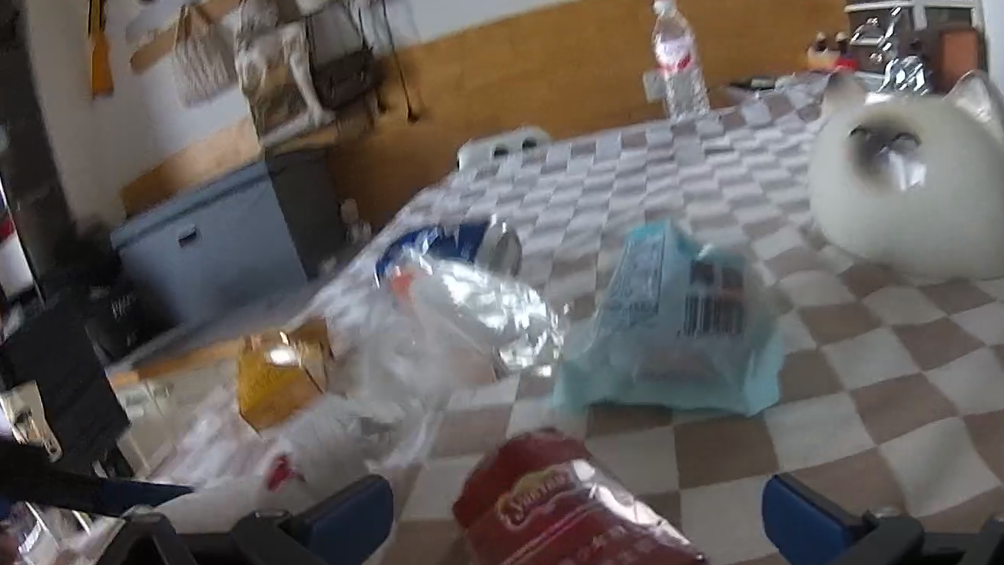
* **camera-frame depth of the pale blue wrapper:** 24.7 centimeters
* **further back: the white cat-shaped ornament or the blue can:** the blue can
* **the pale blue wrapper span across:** 8.7 centimeters
